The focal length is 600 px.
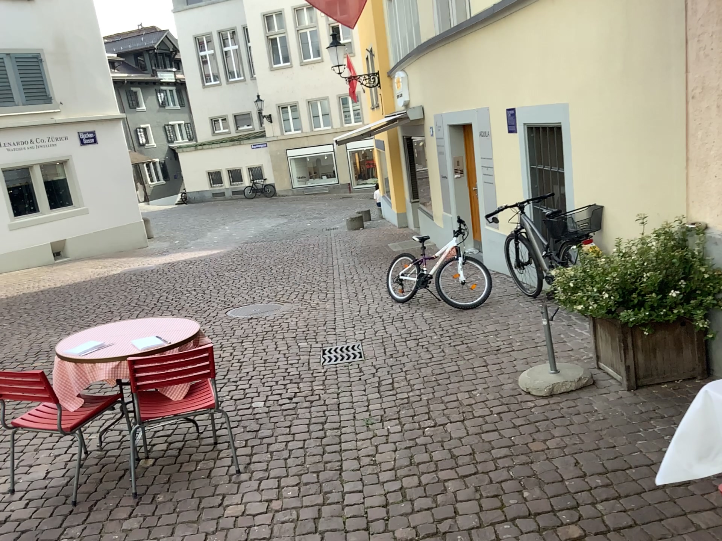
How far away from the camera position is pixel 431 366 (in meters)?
4.67

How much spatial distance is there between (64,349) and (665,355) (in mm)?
3523

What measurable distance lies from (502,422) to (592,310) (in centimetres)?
97

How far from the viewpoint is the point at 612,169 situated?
467 cm

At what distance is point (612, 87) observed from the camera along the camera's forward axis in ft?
14.8

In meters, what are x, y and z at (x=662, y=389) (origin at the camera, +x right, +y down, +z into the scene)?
(1.83, 0.70, 3.58)

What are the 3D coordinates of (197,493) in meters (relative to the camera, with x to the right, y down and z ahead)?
(-0.82, 1.15, 3.12)

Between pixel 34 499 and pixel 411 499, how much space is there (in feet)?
6.57

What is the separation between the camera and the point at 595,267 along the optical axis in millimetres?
3988

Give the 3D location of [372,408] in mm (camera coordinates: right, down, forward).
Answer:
(117, 922, 4016)

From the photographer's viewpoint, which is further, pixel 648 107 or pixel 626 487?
pixel 648 107

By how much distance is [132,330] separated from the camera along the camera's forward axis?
3691 mm

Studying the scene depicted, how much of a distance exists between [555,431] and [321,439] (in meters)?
1.35

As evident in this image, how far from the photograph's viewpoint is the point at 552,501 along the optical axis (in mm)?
2617

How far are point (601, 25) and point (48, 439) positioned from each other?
4.94 meters

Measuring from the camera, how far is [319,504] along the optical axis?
291 centimetres

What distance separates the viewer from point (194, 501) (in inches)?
119

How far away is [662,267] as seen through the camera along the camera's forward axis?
11.9ft

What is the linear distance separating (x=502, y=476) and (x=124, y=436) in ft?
8.26
